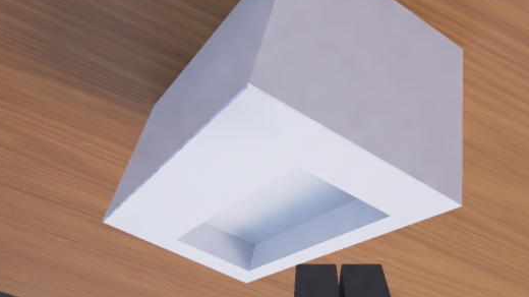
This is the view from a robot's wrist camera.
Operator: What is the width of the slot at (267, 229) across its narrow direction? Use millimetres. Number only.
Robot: 35
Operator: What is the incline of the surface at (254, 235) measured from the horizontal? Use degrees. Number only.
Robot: 0
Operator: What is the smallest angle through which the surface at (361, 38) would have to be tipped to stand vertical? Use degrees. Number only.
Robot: 0
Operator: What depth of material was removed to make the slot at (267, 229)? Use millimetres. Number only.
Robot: 12
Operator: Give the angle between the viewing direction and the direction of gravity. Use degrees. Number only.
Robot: 58
